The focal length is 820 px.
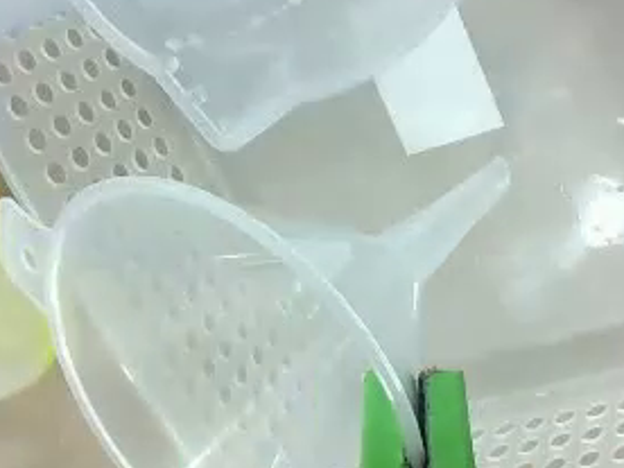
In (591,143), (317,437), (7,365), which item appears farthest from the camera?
(7,365)

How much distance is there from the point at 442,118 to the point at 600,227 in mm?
64

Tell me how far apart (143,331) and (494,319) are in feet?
0.495

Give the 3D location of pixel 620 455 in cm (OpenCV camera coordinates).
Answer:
(9.9, 7.3, 24.5)

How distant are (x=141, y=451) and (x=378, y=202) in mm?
135

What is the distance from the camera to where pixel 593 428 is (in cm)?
26.4

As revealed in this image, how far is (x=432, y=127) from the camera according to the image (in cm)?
26.5

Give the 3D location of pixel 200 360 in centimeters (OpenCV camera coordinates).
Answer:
(-2.6, 2.9, 18.4)

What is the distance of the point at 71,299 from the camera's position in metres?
0.174

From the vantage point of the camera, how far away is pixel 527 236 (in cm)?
27.0

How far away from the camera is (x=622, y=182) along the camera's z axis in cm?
24.7

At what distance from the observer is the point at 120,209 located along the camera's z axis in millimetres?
163

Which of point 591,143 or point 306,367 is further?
point 591,143

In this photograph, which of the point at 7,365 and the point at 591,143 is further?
the point at 7,365

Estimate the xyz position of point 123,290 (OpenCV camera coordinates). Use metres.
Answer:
(-0.042, 0.012, 0.176)

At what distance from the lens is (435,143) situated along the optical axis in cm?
26.8

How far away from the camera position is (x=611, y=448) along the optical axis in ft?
0.820

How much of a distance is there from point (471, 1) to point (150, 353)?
0.469 ft

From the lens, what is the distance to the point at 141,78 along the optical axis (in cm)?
28.5

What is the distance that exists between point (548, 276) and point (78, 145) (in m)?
0.165

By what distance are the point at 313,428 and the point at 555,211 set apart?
0.126 m

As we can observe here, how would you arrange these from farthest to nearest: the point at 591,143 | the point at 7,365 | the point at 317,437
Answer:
the point at 7,365 > the point at 591,143 > the point at 317,437

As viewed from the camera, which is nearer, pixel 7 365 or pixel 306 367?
pixel 306 367
